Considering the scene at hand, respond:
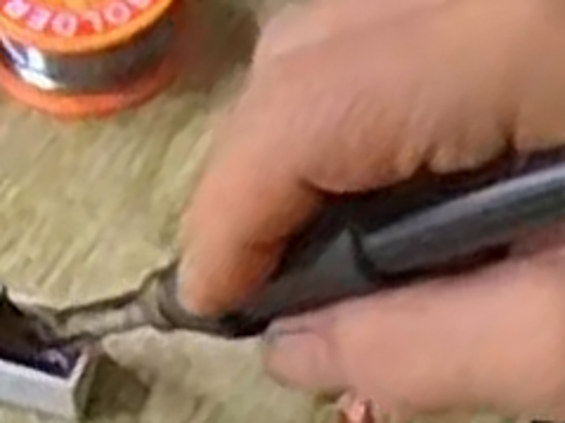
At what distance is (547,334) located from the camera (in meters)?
0.293

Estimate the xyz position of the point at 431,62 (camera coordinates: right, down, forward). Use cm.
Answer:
(2.3, -2.3, 28.7)

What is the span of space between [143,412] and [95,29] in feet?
0.308

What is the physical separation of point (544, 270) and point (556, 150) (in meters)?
0.021

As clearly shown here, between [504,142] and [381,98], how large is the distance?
0.067 feet

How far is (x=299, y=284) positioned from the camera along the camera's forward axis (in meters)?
0.323

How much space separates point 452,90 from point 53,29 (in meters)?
0.173

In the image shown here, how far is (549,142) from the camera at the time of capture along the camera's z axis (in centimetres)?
28.4

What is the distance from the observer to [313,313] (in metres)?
0.326

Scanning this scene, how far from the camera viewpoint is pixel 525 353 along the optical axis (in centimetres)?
29.6

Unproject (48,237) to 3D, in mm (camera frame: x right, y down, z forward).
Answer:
(-56, 6, 436)

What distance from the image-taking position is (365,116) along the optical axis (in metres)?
0.291

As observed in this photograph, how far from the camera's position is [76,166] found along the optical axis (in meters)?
0.449

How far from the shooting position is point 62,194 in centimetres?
44.3

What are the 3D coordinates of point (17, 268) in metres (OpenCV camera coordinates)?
(-0.063, 0.014, 0.430)

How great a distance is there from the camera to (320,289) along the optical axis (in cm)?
32.0
